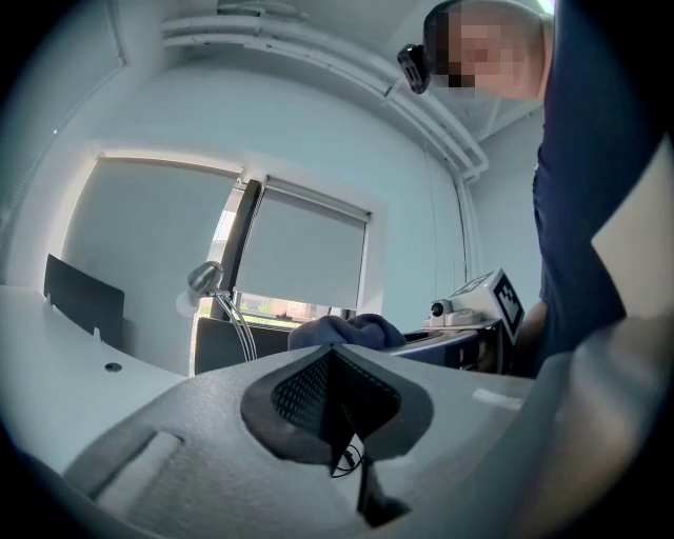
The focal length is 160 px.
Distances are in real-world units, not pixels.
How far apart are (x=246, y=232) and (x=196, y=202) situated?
316 mm

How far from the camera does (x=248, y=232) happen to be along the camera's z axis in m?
0.787

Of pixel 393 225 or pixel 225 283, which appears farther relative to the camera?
pixel 393 225

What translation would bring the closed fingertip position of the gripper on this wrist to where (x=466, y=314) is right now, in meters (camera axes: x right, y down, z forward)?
(0.119, -0.008, 0.016)

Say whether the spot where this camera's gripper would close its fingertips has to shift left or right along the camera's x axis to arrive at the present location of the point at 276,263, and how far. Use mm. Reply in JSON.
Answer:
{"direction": "left", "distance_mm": 319}

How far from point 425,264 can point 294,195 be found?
0.980 meters

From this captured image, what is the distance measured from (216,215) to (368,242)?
0.906 metres

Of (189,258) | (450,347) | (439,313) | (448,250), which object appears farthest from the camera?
(448,250)

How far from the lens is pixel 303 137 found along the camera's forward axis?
772 mm

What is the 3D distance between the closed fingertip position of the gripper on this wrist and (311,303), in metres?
0.776

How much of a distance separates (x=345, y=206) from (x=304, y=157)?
0.397m

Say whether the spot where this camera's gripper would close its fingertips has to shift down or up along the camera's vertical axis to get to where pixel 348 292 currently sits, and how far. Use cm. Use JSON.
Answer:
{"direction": "down", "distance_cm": 9.5}

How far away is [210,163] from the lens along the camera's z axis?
2.161 ft

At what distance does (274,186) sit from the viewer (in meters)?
0.833

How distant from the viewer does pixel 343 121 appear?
3.046ft

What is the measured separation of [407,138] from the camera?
1.266 m

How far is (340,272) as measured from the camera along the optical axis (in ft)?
3.141

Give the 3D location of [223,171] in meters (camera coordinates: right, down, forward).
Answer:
(-0.626, -0.545, 0.702)

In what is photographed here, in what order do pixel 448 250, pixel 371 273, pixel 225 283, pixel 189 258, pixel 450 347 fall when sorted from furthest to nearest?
pixel 448 250, pixel 371 273, pixel 225 283, pixel 189 258, pixel 450 347

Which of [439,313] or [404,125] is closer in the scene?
[439,313]

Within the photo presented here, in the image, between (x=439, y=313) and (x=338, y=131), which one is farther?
(x=338, y=131)

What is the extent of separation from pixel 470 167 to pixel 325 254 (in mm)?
2105

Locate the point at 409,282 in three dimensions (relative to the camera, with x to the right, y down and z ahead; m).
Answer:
(0.455, 0.091, 0.929)

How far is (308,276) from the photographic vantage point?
0.870 m

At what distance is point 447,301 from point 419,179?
56.55 inches

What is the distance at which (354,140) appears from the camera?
932 mm

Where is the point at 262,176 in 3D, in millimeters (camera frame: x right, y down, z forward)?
(-429, -543, 816)
